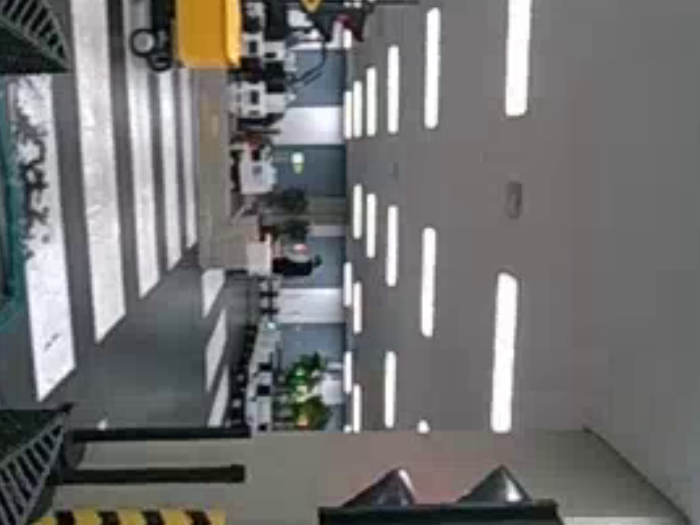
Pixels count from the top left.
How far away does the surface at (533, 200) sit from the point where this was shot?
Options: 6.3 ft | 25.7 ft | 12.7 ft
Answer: 12.7 ft
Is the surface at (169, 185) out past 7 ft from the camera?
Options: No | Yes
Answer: Yes
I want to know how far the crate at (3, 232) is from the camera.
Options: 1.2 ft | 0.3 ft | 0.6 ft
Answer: 1.2 ft
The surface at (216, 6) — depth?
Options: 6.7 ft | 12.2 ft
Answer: 12.2 ft
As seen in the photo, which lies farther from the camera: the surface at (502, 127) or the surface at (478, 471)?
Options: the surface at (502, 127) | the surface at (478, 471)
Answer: the surface at (502, 127)
